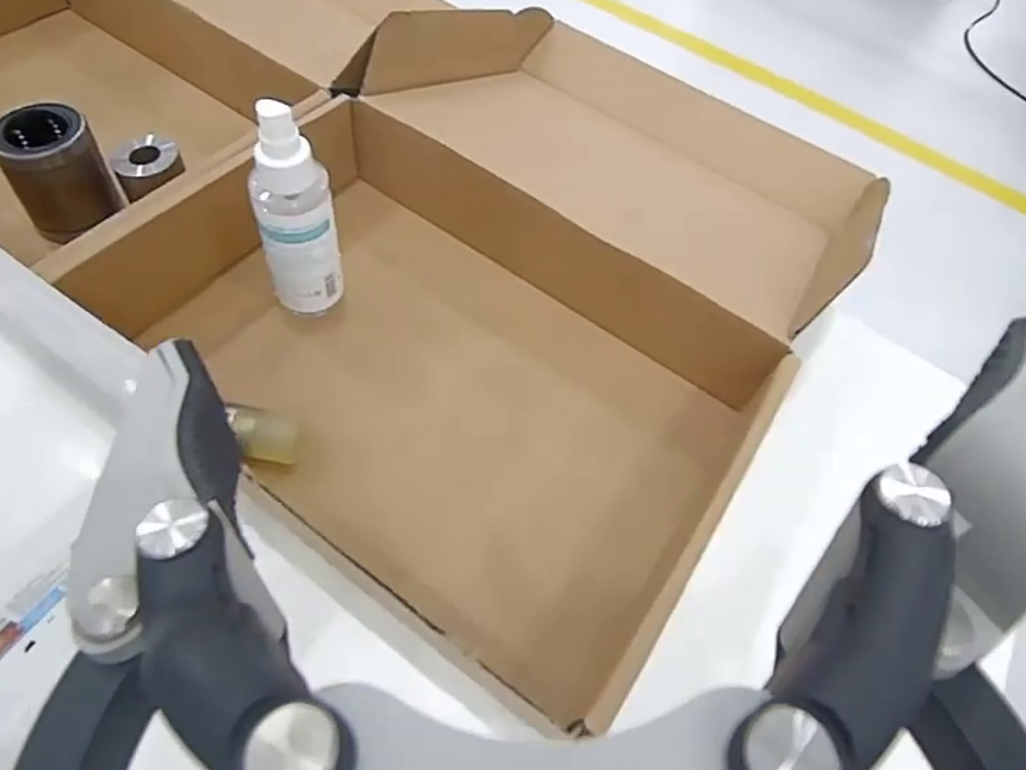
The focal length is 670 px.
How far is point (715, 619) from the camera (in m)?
0.330
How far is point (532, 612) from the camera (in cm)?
31.7
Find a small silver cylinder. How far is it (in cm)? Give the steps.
Position in the image: (143, 161)
Opposite edges: (116, 180), (177, 146)
Size in the image = sqrt((177 - 116)^2 + (180 - 146)^2) = 70 px
Physical size: about 3.9 cm
Depth = focal length * physical size / size in the image = 670 * 3.9 / 70 = 37.3 cm
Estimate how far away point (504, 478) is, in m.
0.358
